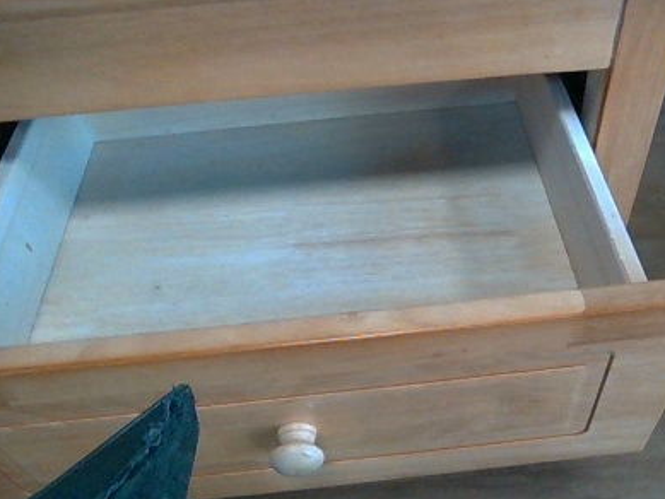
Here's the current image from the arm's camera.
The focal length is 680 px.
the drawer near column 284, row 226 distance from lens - 480 millimeters
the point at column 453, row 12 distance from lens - 343 millimeters
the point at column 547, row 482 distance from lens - 625 millimeters
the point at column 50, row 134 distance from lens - 489 millimeters
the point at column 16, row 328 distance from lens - 421 millimeters
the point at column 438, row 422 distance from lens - 332 millimeters
